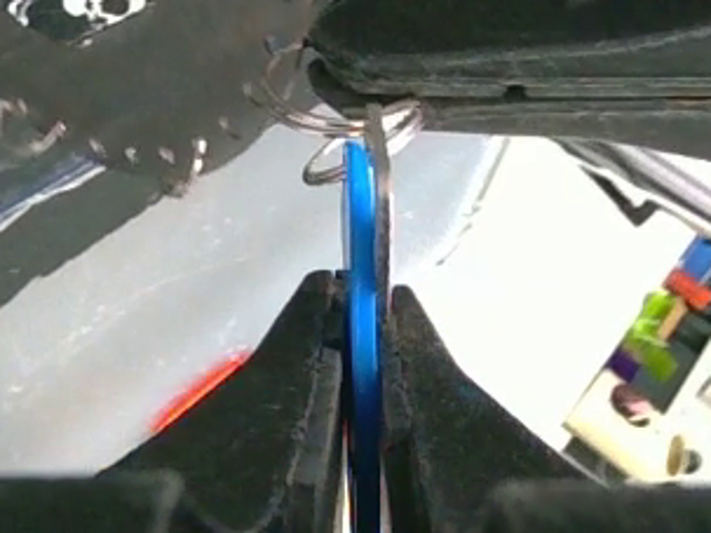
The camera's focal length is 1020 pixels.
pixel <303, 470> distance from lens: 80mm
pixel <278, 224> distance to camera: 639mm
pixel <454, 41> distance to camera: 139mm
lens-to-pixel <648, 353> distance: 3273mm
range to pixel <428, 55>: 138mm
camera-to-pixel <280, 426> distance: 90mm
pixel <383, 78> depth: 142mm
